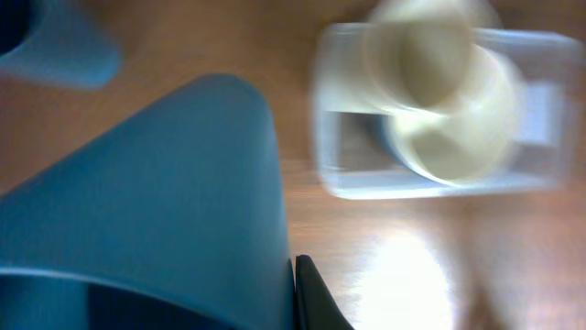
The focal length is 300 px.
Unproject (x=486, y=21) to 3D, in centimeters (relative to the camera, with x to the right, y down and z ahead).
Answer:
(28.9, -21.5, 44.0)

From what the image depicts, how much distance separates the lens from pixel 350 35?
1.323 ft

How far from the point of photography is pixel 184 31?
1.191 feet

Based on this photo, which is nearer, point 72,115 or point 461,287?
point 72,115

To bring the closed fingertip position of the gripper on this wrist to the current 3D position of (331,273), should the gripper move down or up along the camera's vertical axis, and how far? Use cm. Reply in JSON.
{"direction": "down", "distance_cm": 12.5}

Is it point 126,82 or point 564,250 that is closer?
point 126,82

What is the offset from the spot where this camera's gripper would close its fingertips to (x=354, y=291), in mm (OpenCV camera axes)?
(94, 157, 352)

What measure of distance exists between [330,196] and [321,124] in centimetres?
10.2

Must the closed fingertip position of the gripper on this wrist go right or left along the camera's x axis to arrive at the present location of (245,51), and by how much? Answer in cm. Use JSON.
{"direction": "left", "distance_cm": 6.0}

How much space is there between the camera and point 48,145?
348mm

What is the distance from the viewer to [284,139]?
401mm

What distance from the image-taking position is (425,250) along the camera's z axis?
18.22 inches

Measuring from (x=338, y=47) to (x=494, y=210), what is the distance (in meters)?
0.363

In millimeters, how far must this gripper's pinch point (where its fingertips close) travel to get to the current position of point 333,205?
336

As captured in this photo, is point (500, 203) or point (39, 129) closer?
point (39, 129)

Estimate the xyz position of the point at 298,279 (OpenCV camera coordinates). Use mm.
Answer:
(1, 29, 76)

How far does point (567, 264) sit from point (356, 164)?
0.443 meters

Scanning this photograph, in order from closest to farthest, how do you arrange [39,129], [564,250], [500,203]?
[39,129] → [500,203] → [564,250]

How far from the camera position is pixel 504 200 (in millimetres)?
481

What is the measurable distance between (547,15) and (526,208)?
1.007 ft

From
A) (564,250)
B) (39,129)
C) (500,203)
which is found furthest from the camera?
(564,250)

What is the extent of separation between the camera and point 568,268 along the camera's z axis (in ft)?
1.713

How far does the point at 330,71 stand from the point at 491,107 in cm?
22.1

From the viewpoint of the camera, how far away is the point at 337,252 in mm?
434

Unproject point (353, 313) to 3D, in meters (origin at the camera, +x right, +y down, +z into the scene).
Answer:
(0.092, 0.224, 0.451)

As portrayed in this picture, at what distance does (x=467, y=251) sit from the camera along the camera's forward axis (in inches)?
18.82

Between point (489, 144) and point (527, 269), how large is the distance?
27.7 cm
